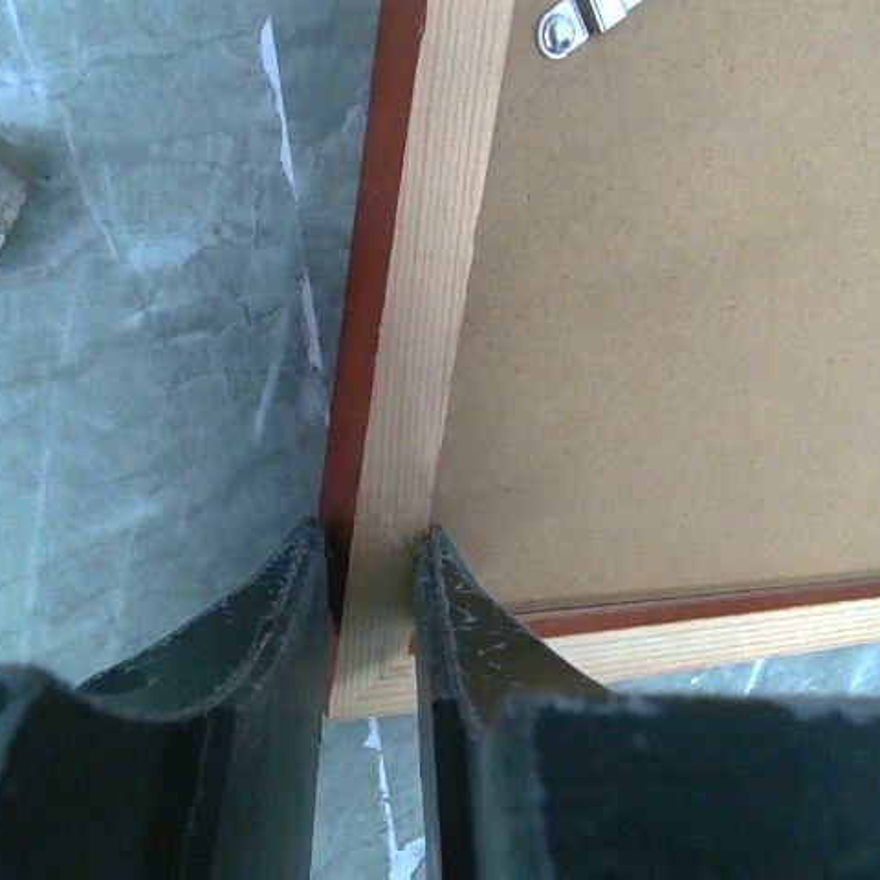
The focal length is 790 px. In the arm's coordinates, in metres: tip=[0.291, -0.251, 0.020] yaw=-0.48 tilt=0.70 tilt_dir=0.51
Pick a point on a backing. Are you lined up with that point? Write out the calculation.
Backing: pixel (809, 275)
Spot straight below the gripper: (364, 524)
Error right in the picture ≈ 0.099 m
Error up in the picture ≈ 0.046 m
Picture right, in the arm's axes = (cos(yaw), sin(yaw)) = (cos(-0.48), sin(-0.48)) = (0.887, -0.462)
Picture up, in the arm's axes = (-sin(yaw), cos(yaw)) = (0.462, 0.887)
Move = error right × picture right + error up × picture up = 0.099 × (0.887, -0.462) + 0.046 × (0.462, 0.887) = (0.109, -0.005) m
Target = tip + move = (0.291, -0.251) + (0.109, -0.005) = (0.400, -0.256) m
Distance to move = √(0.109² + (-0.005)²) = 0.109 m
Lined up (within 0.02 m)? 0.109 ≥ 0.02, so no
